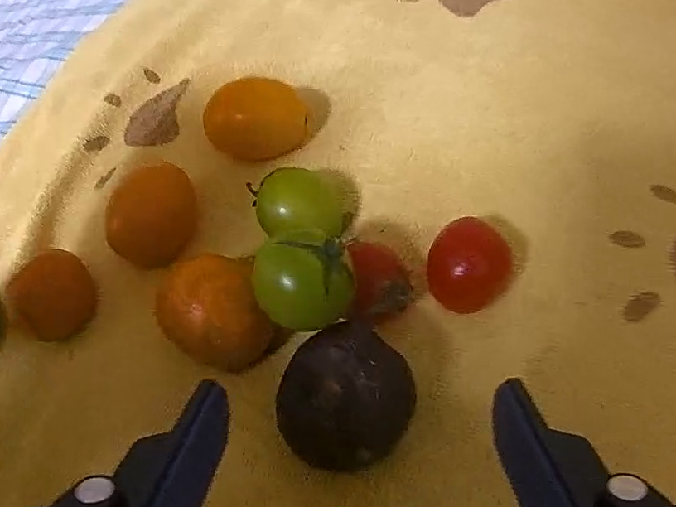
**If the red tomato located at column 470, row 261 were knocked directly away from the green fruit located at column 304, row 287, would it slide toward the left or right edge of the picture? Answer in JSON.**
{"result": "right"}

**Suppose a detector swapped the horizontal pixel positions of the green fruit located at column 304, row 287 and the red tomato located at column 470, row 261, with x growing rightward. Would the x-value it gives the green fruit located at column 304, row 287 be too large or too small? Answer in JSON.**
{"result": "too large"}

